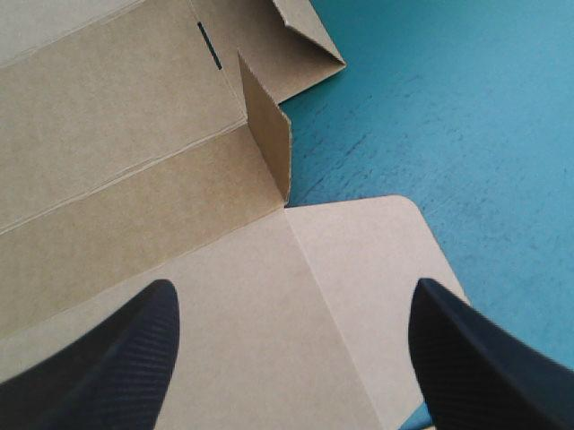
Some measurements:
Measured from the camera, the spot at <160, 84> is 43.0 centimeters away.
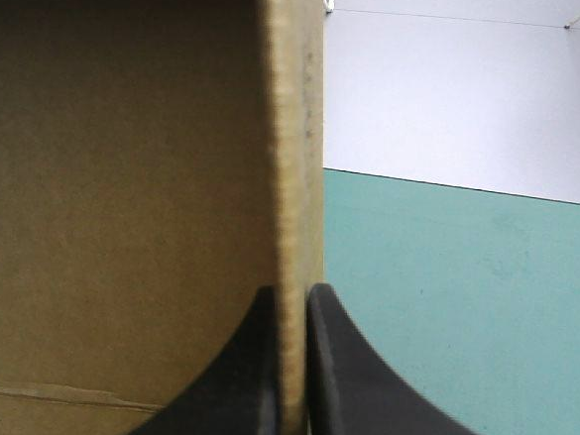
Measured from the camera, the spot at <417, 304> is 47.8 centimeters away.
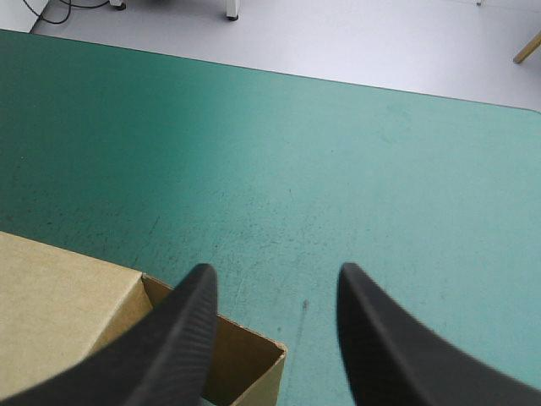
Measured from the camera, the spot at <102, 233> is 48.7 centimeters away.
